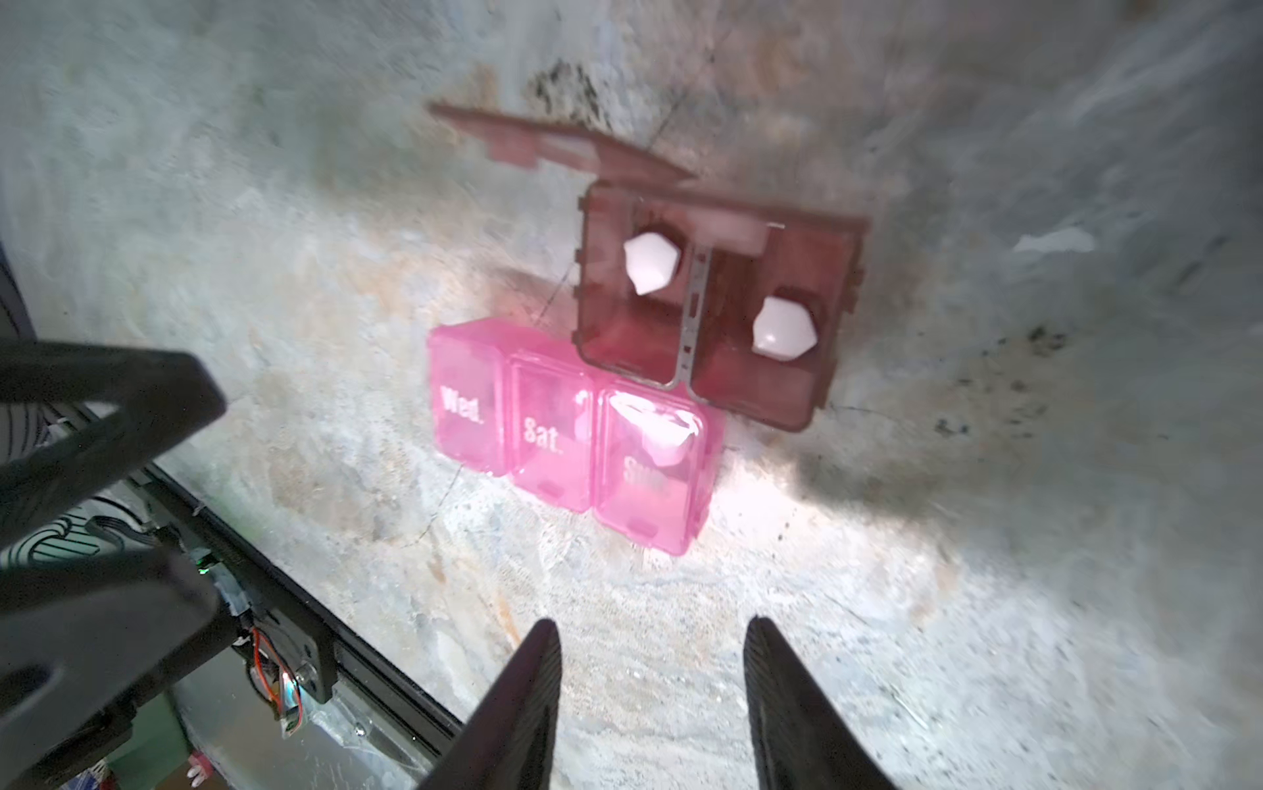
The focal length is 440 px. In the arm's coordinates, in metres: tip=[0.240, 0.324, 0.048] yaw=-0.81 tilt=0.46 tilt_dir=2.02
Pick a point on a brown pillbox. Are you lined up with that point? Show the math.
Brown pillbox: at (710, 308)
Spot straight below the gripper: (707, 526)
Error right in the image ≈ 0.003 m
Error up in the image ≈ 0.064 m
Image right, in the arm's axes = (cos(yaw), sin(yaw)) = (cos(-0.81), sin(-0.81)) = (0.689, -0.724)
Image up, in the arm's axes = (-sin(yaw), cos(yaw)) = (0.724, 0.689)
Move = error right × image right + error up × image up = 0.003 × (0.689, -0.724) + 0.064 × (0.724, 0.689) = (0.048, 0.042) m
Target = tip + move = (0.240, 0.324) + (0.048, 0.042) = (0.288, 0.366) m
Length of the move = √(0.048² + 0.042²) = 0.064 m
Lined up (within 0.02 m)? 0.064 ≥ 0.02, so no
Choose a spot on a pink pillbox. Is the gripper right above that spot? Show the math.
Pink pillbox: at (568, 423)
Spot straight below the gripper: (707, 526)
Error right in the image ≈ -0.031 m
Error up in the image ≈ 0.035 m
Image right, in the arm's axes = (cos(yaw), sin(yaw)) = (cos(-0.81), sin(-0.81)) = (0.689, -0.724)
Image up, in the arm's axes = (-sin(yaw), cos(yaw)) = (0.724, 0.689)
Move = error right × image right + error up × image up = -0.031 × (0.689, -0.724) + 0.035 × (0.724, 0.689) = (0.004, 0.047) m
Target = tip + move = (0.240, 0.324) + (0.004, 0.047) = (0.244, 0.371) m
Length of the move = √(0.004² + 0.047²) = 0.047 m
Lined up (within 0.02 m)? 0.047 ≥ 0.02, so no
